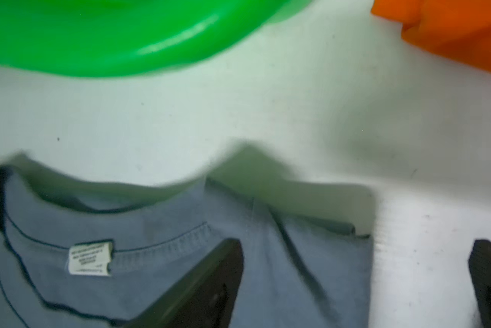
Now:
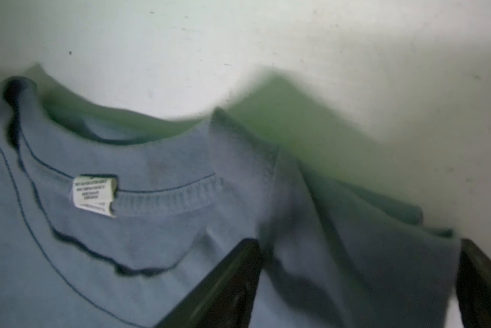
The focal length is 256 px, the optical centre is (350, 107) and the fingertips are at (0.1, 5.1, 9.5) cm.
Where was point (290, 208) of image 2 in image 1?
[263, 239]
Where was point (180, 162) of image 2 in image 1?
[173, 219]
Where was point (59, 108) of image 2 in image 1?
[47, 188]
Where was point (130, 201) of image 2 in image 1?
[127, 259]
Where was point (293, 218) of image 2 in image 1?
[266, 246]
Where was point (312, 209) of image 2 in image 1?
[280, 237]
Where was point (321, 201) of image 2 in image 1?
[286, 231]
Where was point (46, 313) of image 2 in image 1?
out of view
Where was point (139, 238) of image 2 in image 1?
[134, 290]
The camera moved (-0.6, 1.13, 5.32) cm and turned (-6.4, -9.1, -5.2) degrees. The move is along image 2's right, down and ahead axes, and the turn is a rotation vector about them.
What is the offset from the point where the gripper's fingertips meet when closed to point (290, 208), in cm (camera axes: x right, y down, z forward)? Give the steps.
Same point in image 1: (263, 239)
Lens distortion: small, but non-square pixels can throw off triangulation
Depth by eye ≈ 9.0 cm
Right of the camera ≈ -2.1 cm
Down from the camera ≈ 3.3 cm
From the fingertips = (right, down, depth) − fingertips = (-2.1, 3.3, 9.0) − (0.1, 5.1, 9.5) = (-2.2, -1.8, -0.5) cm
Between the fingers? maybe
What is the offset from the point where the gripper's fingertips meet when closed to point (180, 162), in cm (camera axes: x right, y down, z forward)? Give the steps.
Same point in image 1: (173, 219)
Lens distortion: small
Without the rotation = (173, 219) rotated by (6.4, 9.1, 5.2) degrees = (226, 166)
Shift in x = 226 − 180 = 46 px
Pixels from centre = 226 − 350 = -124 px
Depth = (focal length × move right − pixels from centre × move ahead) ÷ shift = (256 × (-0.6) − (-124) × 5.32) ÷ 46 = (-153.6 − (-659.68)) ÷ 46 = 506.08 ÷ 46 = 11.0 cm
Right of the camera ≈ -7.3 cm
Down from the camera ≈ 2.2 cm
From the fingertips = (right, down, depth) − fingertips = (-7.3, 2.2, 11.0) − (0.1, 5.1, 9.5) = (-7.4, -2.9, 1.5) cm
Between the fingers? no
